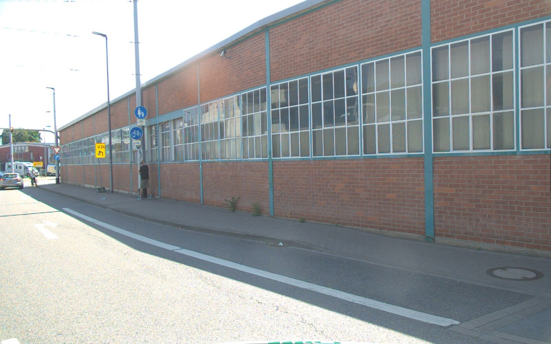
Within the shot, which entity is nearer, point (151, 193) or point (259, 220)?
point (259, 220)

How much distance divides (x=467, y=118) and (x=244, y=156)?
7360 millimetres

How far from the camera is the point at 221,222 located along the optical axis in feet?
41.9

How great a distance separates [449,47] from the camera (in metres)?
8.68

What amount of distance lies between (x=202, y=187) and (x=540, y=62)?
1212cm

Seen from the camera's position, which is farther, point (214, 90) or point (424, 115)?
point (214, 90)

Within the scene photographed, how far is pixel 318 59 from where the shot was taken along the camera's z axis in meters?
11.3

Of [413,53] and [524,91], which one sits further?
[413,53]

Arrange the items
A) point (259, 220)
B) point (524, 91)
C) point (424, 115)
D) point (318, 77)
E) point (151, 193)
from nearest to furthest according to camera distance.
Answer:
point (524, 91) < point (424, 115) < point (318, 77) < point (259, 220) < point (151, 193)

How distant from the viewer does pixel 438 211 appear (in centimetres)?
890

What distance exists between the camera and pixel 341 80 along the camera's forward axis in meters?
11.2

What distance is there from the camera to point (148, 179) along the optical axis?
21.7 m

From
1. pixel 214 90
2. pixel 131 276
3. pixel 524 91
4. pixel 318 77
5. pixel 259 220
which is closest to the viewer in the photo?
pixel 131 276

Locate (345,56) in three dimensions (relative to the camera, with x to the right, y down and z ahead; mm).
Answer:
(1510, -2474, 10636)

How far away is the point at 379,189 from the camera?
9.99 meters

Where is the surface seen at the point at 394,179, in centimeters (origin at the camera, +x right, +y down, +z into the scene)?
(240, 19, 970)

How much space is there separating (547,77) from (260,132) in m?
8.98

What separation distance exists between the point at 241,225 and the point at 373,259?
4.77 metres

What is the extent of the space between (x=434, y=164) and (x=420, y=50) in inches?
84.3

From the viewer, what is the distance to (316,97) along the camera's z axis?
40.5 feet

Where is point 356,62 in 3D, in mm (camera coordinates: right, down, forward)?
(1708, -2281, 10379)

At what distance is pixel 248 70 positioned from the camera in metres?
13.9

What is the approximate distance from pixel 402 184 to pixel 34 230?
10.1 metres
